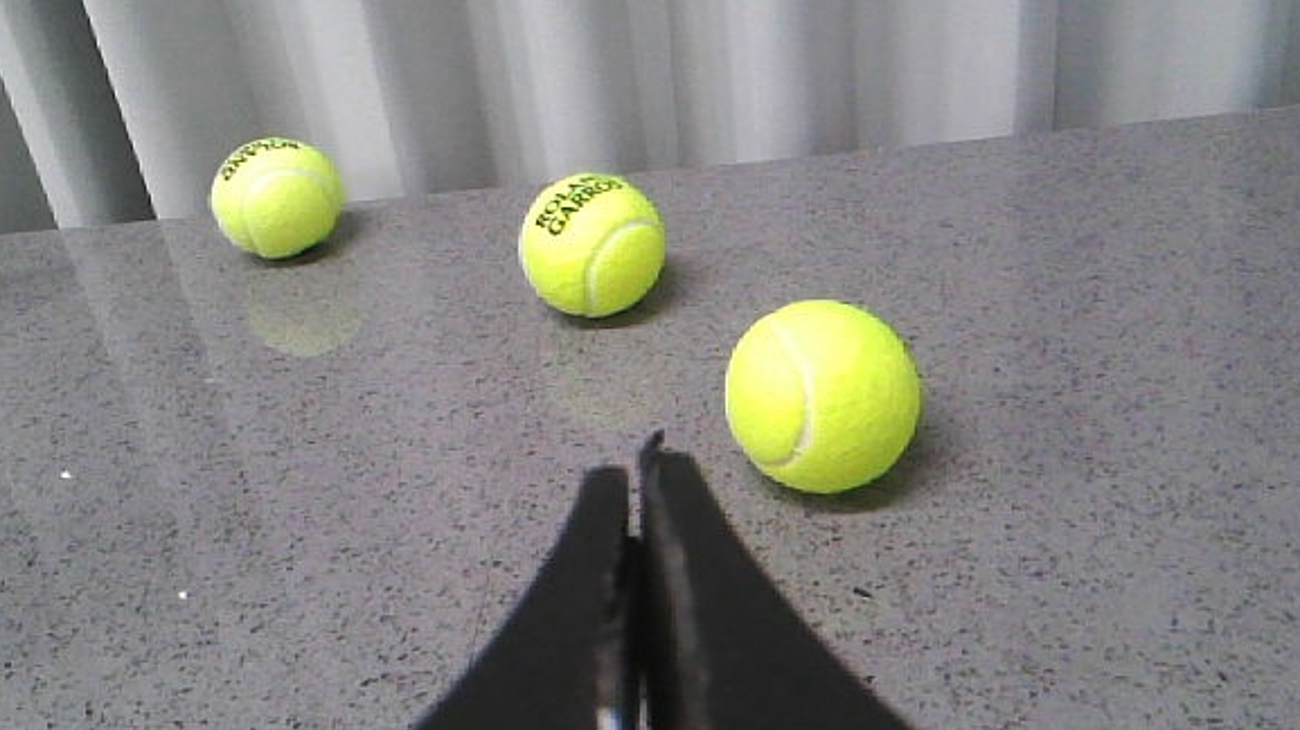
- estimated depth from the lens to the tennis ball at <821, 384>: 0.36 metres
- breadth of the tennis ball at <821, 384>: 0.07 metres
